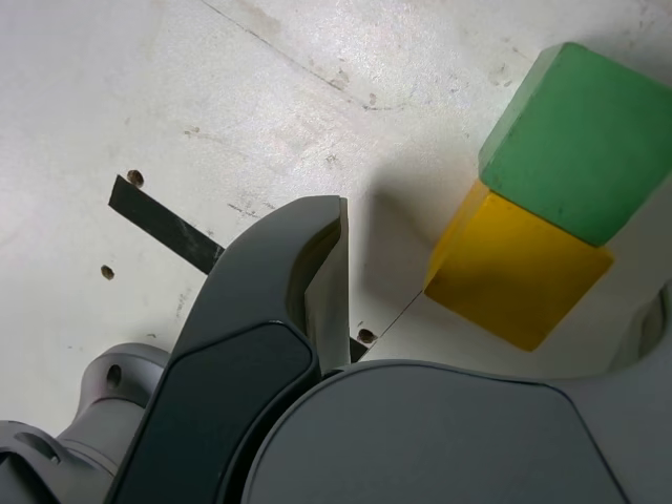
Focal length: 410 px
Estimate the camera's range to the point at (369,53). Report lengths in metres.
0.146 m
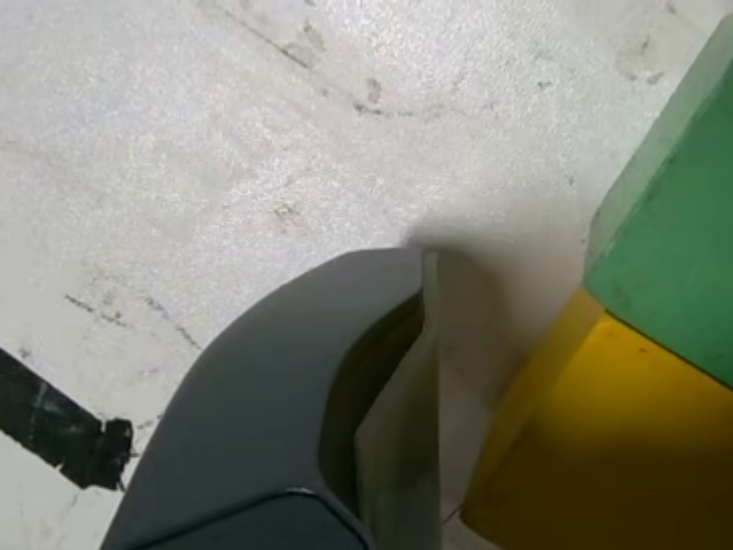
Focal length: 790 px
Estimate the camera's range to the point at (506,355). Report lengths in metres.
0.146 m
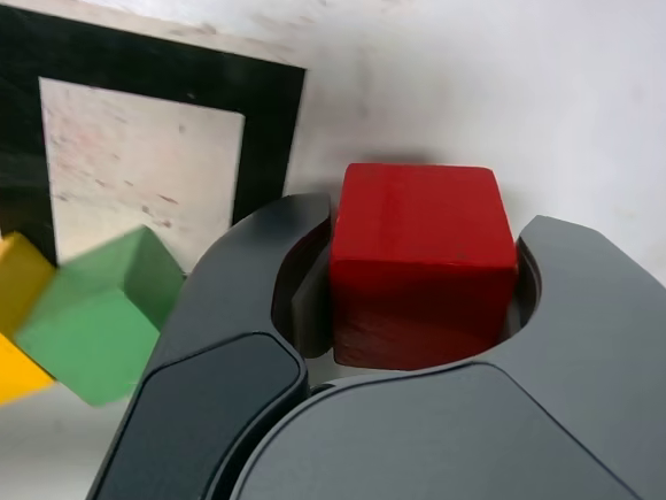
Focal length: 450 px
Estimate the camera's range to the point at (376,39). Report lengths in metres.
0.144 m
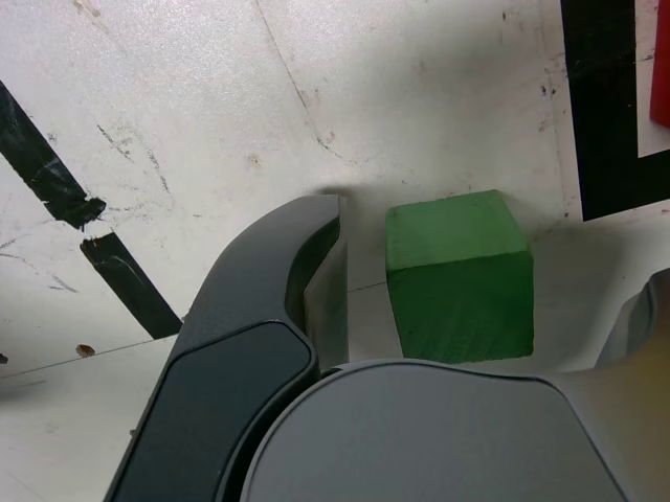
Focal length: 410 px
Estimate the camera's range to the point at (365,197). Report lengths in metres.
0.145 m
